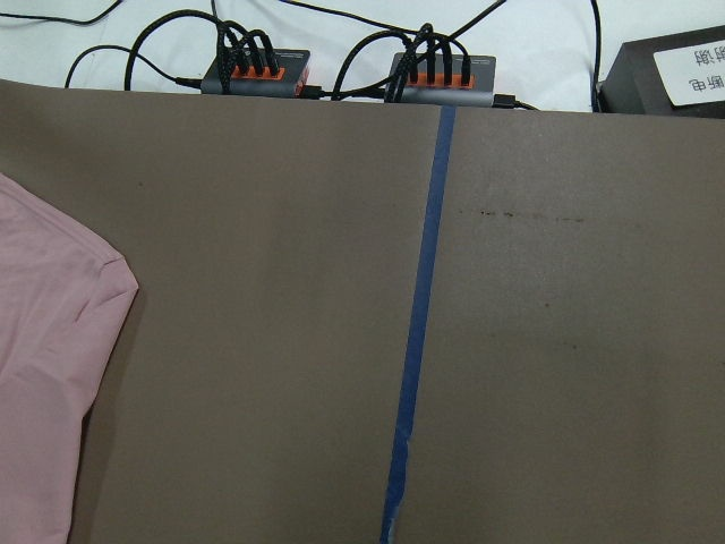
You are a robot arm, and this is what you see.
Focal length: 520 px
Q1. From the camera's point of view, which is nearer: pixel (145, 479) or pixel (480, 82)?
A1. Pixel (145, 479)

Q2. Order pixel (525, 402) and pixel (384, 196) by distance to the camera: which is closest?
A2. Pixel (525, 402)

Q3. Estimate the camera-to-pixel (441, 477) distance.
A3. 11.8 in

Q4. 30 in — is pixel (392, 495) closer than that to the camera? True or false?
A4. True

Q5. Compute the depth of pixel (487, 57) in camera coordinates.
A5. 18.3 in

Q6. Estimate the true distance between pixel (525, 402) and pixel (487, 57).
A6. 12.3 in

